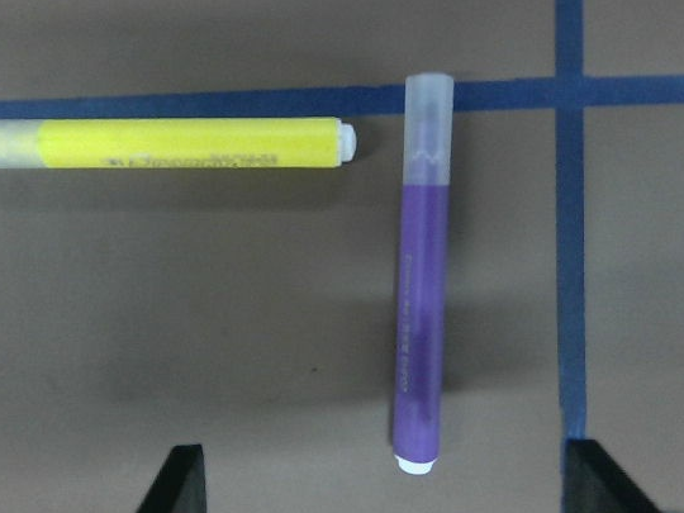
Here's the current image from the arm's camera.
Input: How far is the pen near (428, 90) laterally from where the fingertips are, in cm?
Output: 1.7 cm right
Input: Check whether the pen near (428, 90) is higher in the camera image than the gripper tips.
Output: yes
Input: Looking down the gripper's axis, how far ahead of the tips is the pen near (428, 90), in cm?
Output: roughly 3.2 cm
